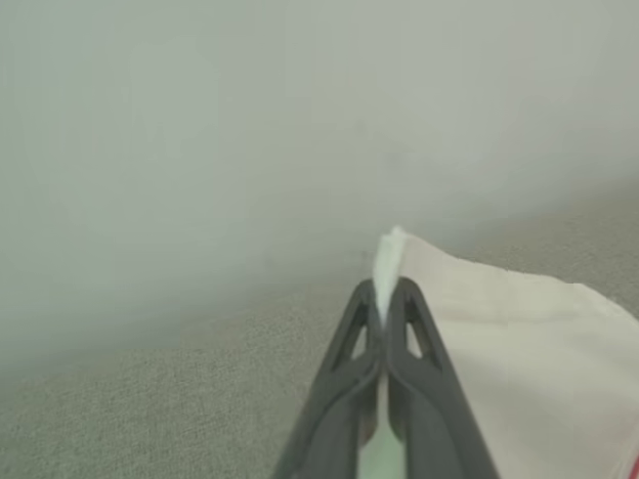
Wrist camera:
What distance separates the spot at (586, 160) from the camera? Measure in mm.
Roughly 489 millimetres.
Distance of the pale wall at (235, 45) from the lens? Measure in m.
The depth is 0.33 metres.
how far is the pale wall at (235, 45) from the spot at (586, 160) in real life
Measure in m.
Approximately 0.37 metres.
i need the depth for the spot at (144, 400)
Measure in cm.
Looks like 23 centimetres.
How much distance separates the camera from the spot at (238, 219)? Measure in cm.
Roughly 39 centimetres from the viewpoint.
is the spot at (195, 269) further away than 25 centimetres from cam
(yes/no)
Yes.
